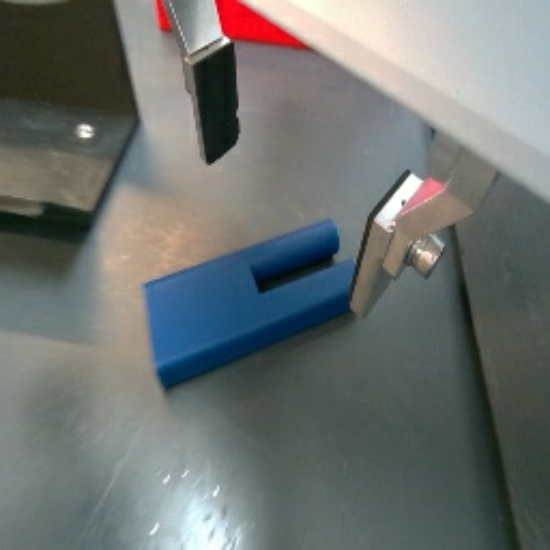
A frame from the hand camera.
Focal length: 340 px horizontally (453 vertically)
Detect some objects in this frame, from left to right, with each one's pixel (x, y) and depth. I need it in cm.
black metal bracket: [67, 106]; 22.9 cm
blue plastic block: [205, 316]; 14.9 cm
red object: [237, 22]; 28.7 cm
red object: [430, 187]; 9.7 cm

